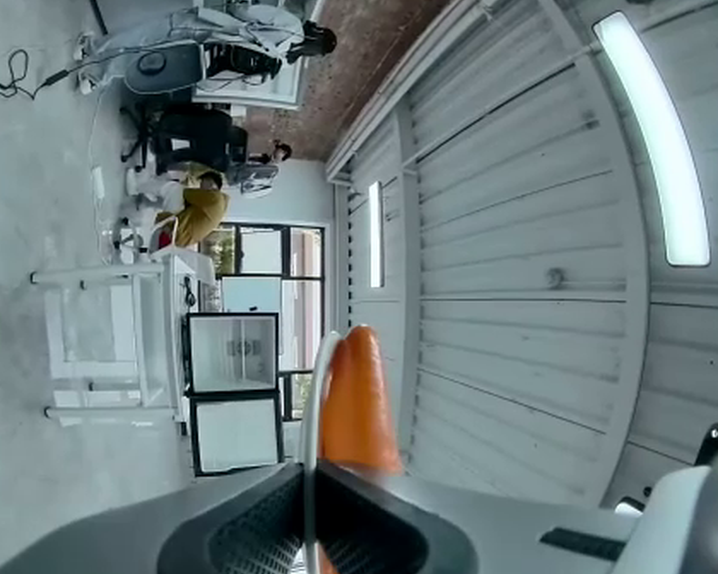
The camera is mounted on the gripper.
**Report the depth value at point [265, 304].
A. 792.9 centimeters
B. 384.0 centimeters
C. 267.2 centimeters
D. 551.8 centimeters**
B

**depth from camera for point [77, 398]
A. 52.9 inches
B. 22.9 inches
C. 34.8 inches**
C

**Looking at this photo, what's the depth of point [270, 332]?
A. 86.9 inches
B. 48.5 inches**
B

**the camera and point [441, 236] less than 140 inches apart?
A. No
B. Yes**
B

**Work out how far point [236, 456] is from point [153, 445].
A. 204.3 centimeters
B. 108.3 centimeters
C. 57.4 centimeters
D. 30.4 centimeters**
A

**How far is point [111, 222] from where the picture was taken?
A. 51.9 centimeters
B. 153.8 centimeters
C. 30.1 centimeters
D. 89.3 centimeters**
B

